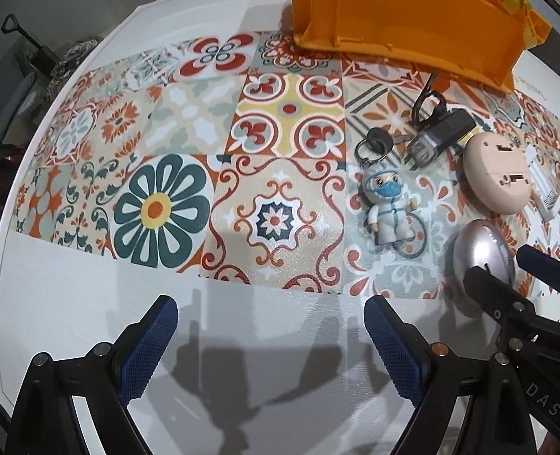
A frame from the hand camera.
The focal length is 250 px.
**Which is farther away in this picture, the point at (154, 123) or the point at (380, 170)?**
The point at (154, 123)

**Guess how far the point at (159, 154) is from the lens.**
7.5 in

**What's the depth to the point at (243, 274)?**
6.2 in

**depth from camera for the point at (250, 245)**
6.4 in

